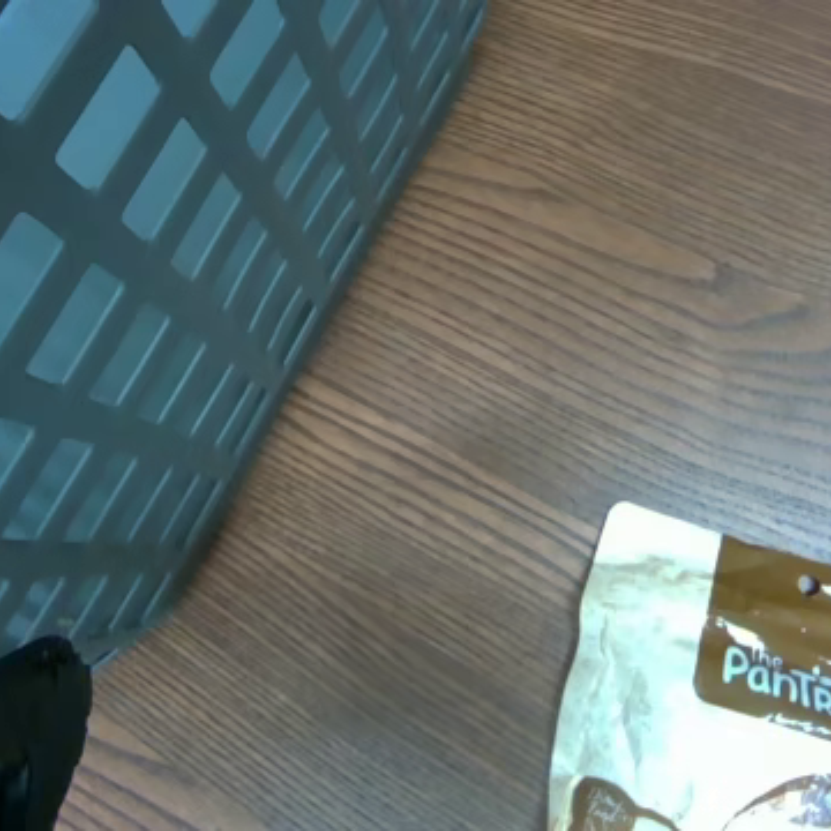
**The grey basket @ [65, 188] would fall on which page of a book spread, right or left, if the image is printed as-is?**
Left

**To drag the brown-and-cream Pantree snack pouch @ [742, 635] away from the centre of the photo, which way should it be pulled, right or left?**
Right

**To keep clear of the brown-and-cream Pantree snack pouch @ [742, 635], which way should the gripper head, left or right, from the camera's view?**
Left

